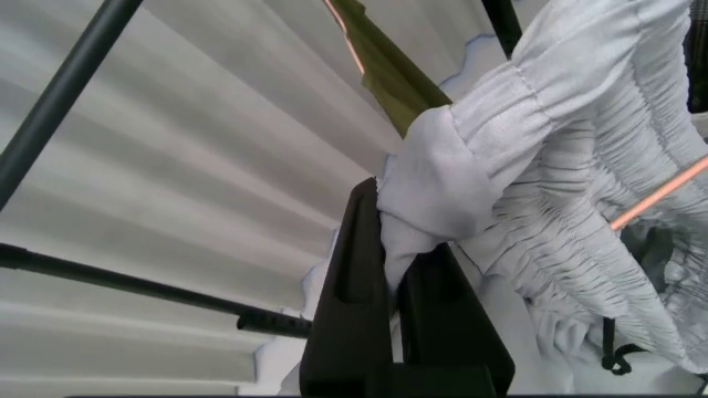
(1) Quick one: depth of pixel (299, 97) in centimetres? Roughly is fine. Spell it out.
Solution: one hundred nineteen centimetres
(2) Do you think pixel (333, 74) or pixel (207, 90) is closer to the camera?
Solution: pixel (207, 90)
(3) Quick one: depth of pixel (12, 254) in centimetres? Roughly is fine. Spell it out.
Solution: thirty-nine centimetres
